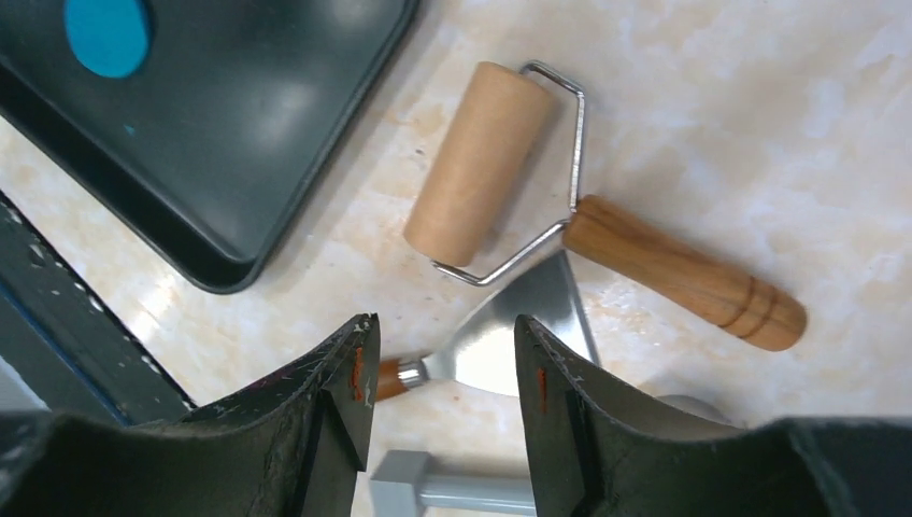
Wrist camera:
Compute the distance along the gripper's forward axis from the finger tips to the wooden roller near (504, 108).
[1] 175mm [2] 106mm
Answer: 2
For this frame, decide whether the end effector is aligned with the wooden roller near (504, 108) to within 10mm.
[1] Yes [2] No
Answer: 2
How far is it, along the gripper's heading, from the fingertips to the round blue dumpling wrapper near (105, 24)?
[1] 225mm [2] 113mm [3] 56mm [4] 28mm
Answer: 1
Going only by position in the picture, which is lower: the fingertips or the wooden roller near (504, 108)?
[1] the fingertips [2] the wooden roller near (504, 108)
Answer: 1
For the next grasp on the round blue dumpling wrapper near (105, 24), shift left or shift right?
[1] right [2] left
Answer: 2
